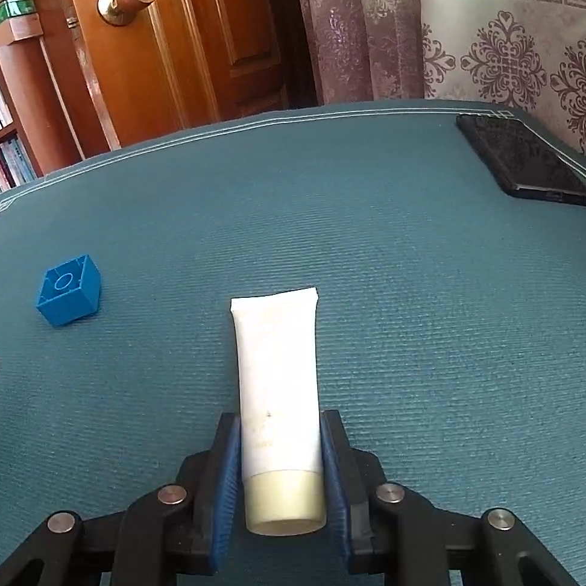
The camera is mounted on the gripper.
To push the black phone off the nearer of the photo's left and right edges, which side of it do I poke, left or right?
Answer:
Left
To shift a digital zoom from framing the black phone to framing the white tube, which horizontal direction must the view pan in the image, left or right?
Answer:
Left
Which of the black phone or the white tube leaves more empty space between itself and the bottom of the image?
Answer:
The black phone
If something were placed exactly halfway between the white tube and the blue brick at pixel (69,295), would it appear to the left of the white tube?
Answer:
Yes
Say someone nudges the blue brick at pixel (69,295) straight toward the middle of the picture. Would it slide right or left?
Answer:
Right
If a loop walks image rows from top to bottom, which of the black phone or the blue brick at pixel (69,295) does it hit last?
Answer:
The blue brick
